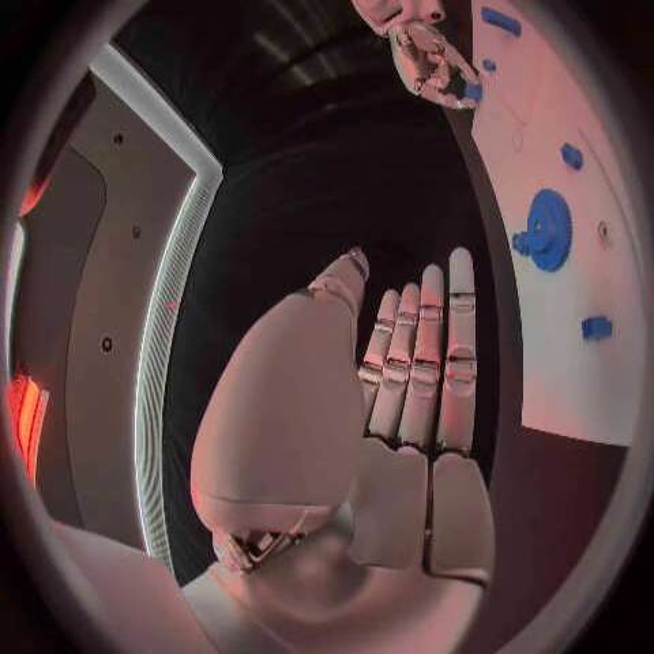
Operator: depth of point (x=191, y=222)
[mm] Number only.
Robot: 1297
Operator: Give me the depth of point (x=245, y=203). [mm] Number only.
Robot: 1127
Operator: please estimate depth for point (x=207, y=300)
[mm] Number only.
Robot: 1007
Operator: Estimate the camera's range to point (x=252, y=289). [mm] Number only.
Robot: 865
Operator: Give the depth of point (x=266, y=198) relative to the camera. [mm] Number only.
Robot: 1040
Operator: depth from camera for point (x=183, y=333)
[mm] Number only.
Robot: 1057
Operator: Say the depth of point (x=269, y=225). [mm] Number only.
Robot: 948
